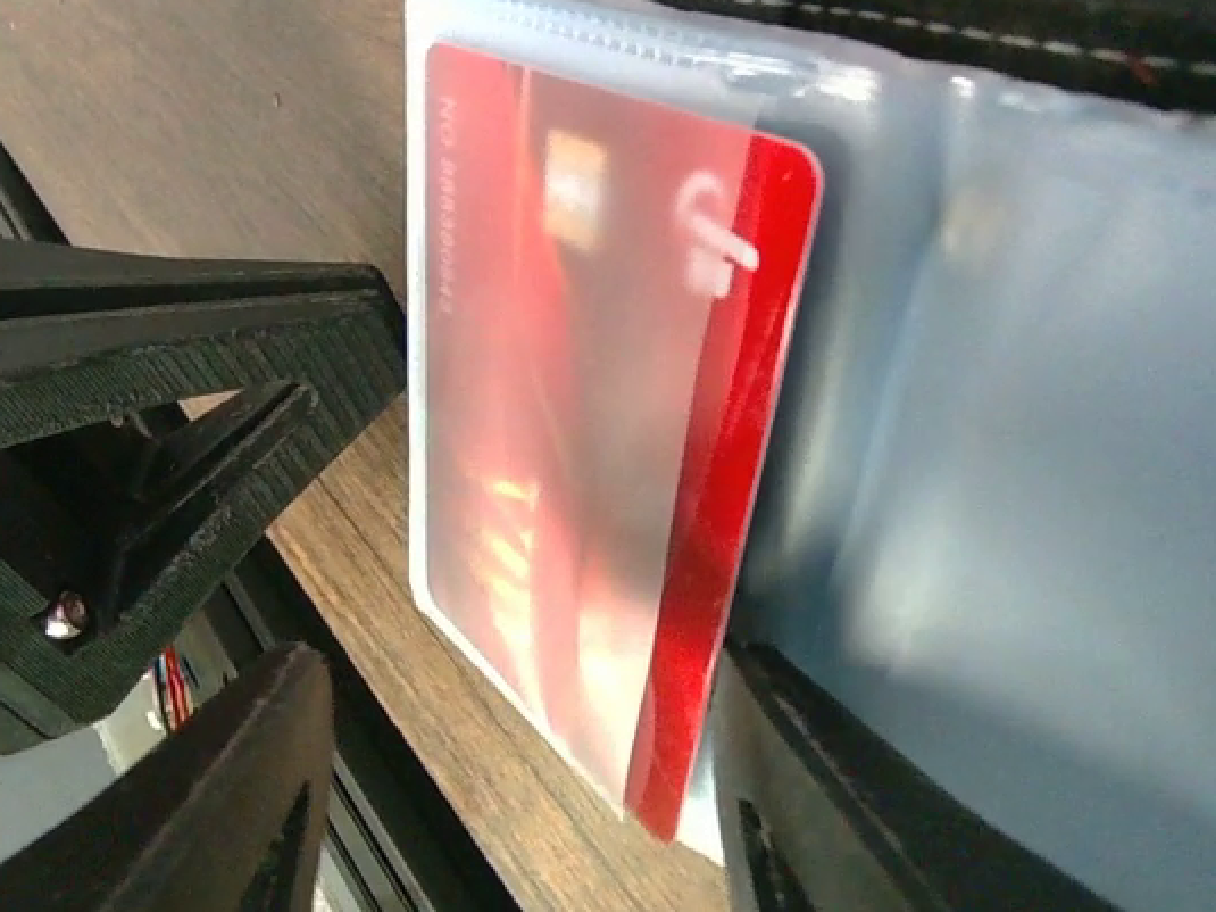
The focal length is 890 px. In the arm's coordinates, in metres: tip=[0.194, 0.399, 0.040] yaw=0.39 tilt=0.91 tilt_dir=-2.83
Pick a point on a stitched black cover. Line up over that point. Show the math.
Stitched black cover: at (1160, 57)
Going straight down, the gripper lands at: (623, 640)
Gap right in the picture ≈ 0.037 m
Gap up in the picture ≈ 0.065 m
Picture right, in the arm's axes = (cos(yaw), sin(yaw)) = (cos(0.39), sin(0.39)) = (0.925, 0.380)
Picture up, in the arm's axes = (-sin(yaw), cos(yaw)) = (-0.380, 0.925)
Move = gap right × picture right + gap up × picture up = 0.037 × (0.925, 0.380) + 0.065 × (-0.380, 0.925) = (0.010, 0.074) m
Target = tip + move = (0.194, 0.399) + (0.010, 0.074) = (0.204, 0.473) m
Distance to move = √(0.010² + 0.074²) = 0.075 m
Already lined up (within 0.02 m)? 0.075 ≥ 0.02, so no
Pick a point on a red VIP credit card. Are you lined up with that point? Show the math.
Red VIP credit card: at (619, 237)
Going straight down, the gripper lands at: (623, 640)
Gap right in the picture ≈ -0.002 m
Gap up in the picture ≈ 0.048 m
Picture right, in the arm's axes = (cos(yaw), sin(yaw)) = (cos(0.39), sin(0.39)) = (0.925, 0.380)
Picture up, in the arm's axes = (-sin(yaw), cos(yaw)) = (-0.380, 0.925)
Move = gap right × picture right + gap up × picture up = -0.002 × (0.925, 0.380) + 0.048 × (-0.380, 0.925) = (-0.020, 0.044) m
Target = tip + move = (0.194, 0.399) + (-0.020, 0.044) = (0.174, 0.443) m
Distance to move = √((-0.020)² + 0.044²) = 0.048 m
Lined up (within 0.02 m)? 0.048 ≥ 0.02, so no
